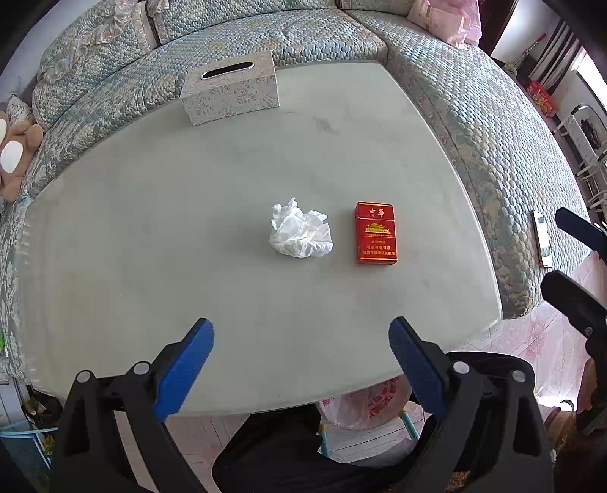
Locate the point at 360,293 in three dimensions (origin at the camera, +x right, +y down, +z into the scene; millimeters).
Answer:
(85, 55, 321)

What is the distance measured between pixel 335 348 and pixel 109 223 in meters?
0.483

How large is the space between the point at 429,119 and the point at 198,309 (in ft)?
2.560

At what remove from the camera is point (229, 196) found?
0.356m

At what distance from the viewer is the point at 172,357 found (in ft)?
0.255

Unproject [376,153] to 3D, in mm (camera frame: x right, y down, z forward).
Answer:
(135, -181, 370)

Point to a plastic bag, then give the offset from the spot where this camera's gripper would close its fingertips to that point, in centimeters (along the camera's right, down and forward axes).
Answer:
(364, 405), offset (17.9, 39.0, 41.2)

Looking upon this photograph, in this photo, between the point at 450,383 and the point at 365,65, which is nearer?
the point at 450,383

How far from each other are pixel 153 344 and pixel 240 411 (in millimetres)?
176

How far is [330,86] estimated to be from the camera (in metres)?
0.410

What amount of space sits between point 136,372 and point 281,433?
0.457 meters

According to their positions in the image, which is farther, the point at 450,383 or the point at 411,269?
the point at 411,269

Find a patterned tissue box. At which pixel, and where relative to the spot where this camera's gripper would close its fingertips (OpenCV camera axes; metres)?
[231,91], offset (-0.125, -0.333, 0.204)

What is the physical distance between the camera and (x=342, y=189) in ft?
1.164

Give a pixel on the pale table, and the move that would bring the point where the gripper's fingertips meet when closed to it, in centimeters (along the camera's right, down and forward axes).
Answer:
[152, 246], offset (-25.4, -4.9, 21.2)

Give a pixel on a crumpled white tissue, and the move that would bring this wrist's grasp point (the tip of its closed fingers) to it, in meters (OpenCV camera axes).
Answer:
[300,231], offset (0.000, -0.065, 0.172)

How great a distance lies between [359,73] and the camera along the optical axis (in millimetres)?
422

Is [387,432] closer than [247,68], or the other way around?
[247,68]

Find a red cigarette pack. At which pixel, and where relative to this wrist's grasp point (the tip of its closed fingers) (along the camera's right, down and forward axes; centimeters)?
(375, 233), offset (10.4, -6.5, 18.4)

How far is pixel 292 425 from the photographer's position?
42.7 cm

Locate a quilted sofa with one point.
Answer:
[494, 132]

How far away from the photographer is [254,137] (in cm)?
38.1

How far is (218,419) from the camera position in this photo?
68.5cm
